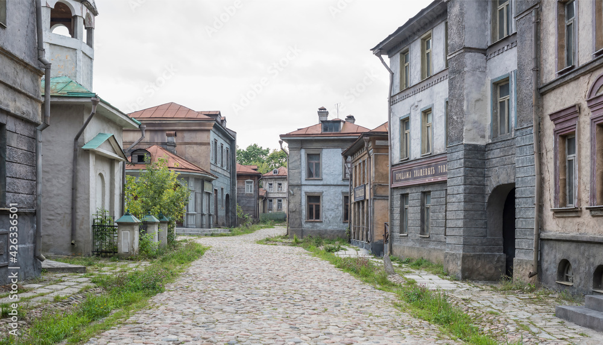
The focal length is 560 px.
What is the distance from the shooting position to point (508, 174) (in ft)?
43.9

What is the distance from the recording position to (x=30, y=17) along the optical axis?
11008mm

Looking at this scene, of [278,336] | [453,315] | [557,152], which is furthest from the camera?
[557,152]

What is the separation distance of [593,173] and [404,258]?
9.96 meters

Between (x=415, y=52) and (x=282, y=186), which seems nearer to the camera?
(x=415, y=52)

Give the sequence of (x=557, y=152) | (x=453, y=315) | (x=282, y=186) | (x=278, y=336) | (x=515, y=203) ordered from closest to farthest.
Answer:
(x=278, y=336) < (x=453, y=315) < (x=557, y=152) < (x=515, y=203) < (x=282, y=186)

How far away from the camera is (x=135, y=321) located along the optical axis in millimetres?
7801

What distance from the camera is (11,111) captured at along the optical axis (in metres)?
10.1

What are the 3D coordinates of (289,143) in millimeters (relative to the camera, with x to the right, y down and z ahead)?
(-805, -1884, 36562)

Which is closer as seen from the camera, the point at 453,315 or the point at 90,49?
the point at 453,315

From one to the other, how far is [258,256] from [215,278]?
703 cm

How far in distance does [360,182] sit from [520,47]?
53.1 ft

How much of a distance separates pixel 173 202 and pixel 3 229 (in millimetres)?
11949

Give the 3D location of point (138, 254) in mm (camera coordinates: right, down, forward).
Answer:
(-4873, 2450, 16781)

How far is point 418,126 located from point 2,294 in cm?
1354

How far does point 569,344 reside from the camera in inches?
257

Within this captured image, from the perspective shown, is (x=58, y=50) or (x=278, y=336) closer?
(x=278, y=336)

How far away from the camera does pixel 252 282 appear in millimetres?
12742

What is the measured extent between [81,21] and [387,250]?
13.0 m

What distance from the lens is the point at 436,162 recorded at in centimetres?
1691

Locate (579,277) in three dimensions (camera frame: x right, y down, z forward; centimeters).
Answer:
(507, 191, 1023)

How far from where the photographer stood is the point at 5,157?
10.0 metres

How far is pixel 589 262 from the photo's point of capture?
9.98m
